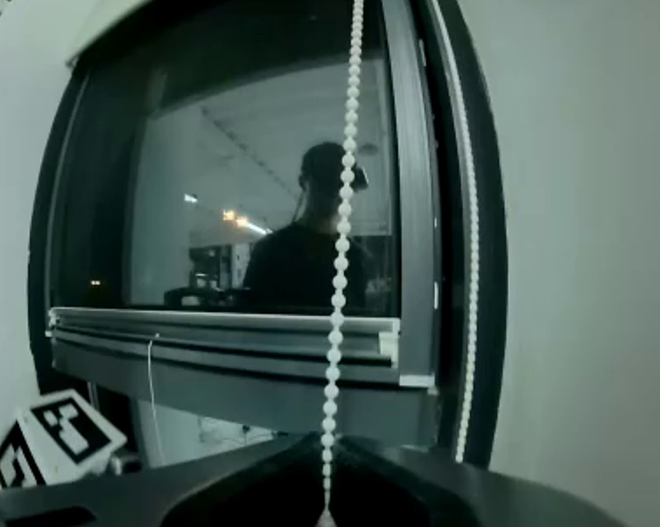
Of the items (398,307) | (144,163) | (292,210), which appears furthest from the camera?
(144,163)

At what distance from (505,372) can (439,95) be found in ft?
0.885

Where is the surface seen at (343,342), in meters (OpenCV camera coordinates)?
(0.013, 0.078, 0.252)

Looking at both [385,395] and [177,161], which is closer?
[385,395]

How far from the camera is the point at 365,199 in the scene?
0.274m

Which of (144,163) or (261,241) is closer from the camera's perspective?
(261,241)

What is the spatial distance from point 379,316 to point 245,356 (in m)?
0.151

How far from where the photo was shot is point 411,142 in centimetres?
25.1

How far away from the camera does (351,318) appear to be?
0.835 feet

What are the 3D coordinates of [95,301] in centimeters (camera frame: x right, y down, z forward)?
(-43.7, 5.8, 38.9)

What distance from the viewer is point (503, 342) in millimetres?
178

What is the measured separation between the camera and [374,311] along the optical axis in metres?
0.257

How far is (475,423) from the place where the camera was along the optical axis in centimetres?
17.2

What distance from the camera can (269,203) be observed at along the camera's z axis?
30.9cm

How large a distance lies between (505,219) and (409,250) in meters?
0.086

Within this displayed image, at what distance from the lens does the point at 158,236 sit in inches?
14.12

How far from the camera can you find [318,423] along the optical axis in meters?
0.255

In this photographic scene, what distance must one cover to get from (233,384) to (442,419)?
9.33 inches

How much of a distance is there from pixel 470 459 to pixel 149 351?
0.391 metres

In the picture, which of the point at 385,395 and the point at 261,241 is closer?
the point at 385,395

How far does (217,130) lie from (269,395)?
363 millimetres

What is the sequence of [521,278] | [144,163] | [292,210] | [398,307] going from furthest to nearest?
[144,163] → [292,210] → [398,307] → [521,278]

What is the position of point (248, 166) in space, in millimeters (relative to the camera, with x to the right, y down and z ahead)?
(-102, -125, 323)
